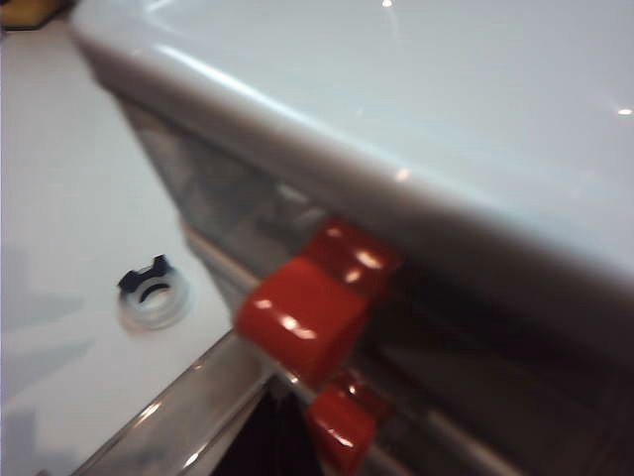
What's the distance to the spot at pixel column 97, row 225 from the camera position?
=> ~15.9 inches
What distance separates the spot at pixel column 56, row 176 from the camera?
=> ~18.1 inches
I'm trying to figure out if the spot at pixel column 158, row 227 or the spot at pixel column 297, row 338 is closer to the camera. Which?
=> The spot at pixel column 297, row 338
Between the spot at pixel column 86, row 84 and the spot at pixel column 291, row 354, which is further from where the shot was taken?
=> The spot at pixel column 86, row 84
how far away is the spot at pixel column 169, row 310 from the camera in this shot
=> ~13.1 inches
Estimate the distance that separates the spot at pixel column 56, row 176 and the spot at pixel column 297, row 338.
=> ~19.0 inches
